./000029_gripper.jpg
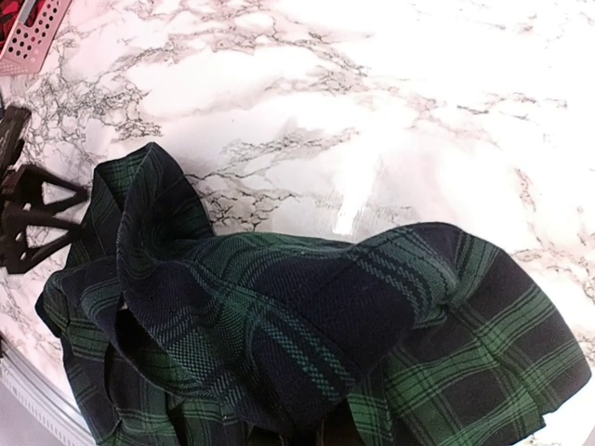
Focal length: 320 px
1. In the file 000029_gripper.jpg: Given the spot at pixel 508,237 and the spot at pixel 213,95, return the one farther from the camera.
the spot at pixel 213,95
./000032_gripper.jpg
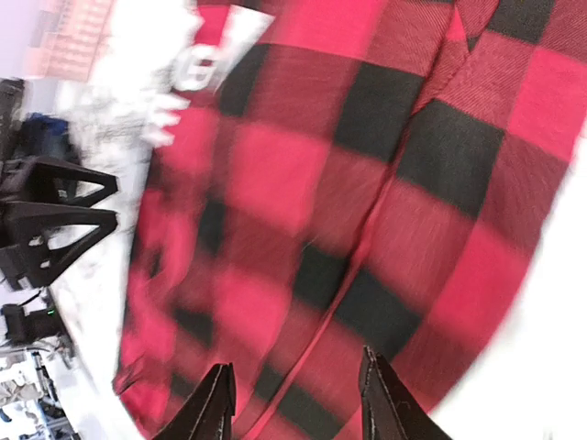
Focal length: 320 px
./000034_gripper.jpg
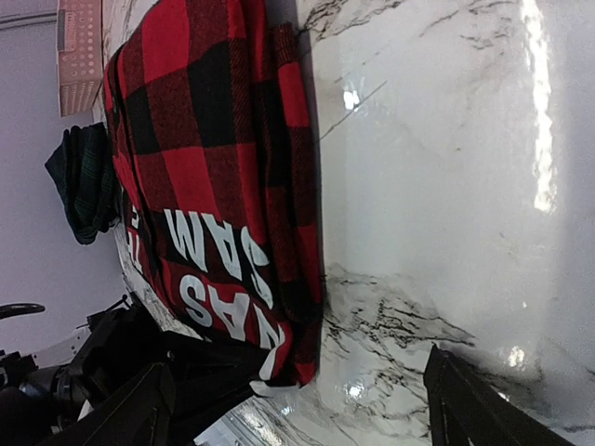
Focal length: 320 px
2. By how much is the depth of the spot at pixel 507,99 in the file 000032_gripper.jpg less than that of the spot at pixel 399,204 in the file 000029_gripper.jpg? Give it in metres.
0.158 m
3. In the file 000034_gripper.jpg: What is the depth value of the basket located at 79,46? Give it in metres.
0.411 m
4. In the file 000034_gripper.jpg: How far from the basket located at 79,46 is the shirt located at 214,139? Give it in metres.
0.509 m
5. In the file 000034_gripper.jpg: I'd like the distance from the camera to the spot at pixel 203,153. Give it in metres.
0.138 m
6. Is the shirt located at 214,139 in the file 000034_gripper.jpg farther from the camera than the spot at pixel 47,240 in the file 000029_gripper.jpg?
no
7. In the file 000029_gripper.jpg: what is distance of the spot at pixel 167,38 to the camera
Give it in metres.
0.303 m
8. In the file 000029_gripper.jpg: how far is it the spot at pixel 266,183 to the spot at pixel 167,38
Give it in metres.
0.211 m
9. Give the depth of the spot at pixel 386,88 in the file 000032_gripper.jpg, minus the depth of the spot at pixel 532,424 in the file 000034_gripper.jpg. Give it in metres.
0.066 m
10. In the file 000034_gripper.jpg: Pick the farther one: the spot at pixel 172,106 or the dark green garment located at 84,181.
the dark green garment located at 84,181
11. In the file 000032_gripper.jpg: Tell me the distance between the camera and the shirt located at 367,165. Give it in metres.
0.121 m
